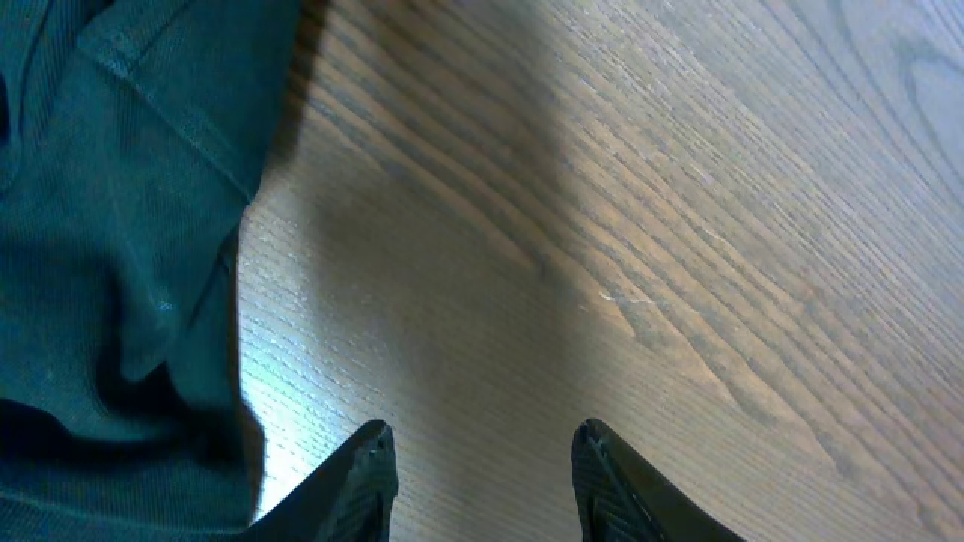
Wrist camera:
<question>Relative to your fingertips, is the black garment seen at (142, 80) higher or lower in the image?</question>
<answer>Higher</answer>
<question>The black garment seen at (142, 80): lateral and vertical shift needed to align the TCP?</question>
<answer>Left by 0.088 m, up by 0.062 m</answer>
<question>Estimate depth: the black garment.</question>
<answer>Approximately 0.124 m</answer>
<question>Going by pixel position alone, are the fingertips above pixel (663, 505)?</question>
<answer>Yes</answer>
